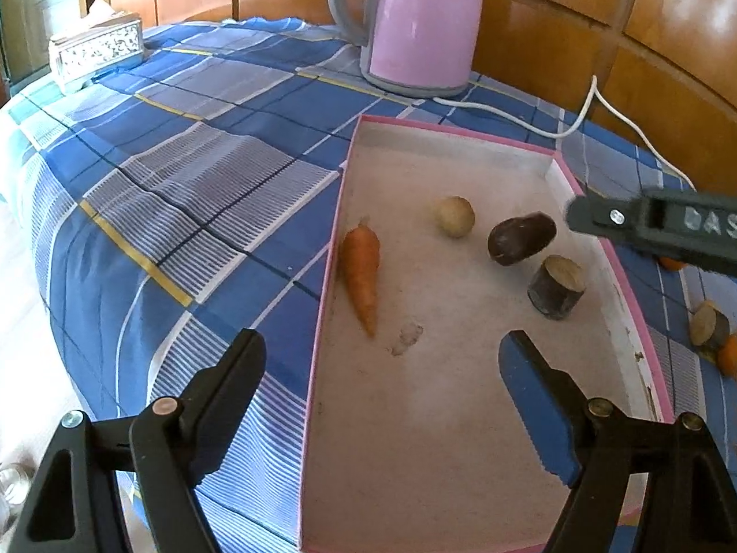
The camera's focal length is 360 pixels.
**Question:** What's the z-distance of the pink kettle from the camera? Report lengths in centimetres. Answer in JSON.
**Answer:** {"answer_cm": 36.0}

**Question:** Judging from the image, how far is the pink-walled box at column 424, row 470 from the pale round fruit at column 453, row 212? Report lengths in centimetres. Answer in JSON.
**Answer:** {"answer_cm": 15.8}

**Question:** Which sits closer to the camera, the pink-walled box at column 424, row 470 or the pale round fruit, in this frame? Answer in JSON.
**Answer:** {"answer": "pink-walled box"}

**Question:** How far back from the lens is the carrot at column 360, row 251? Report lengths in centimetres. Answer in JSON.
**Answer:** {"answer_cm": 19.6}

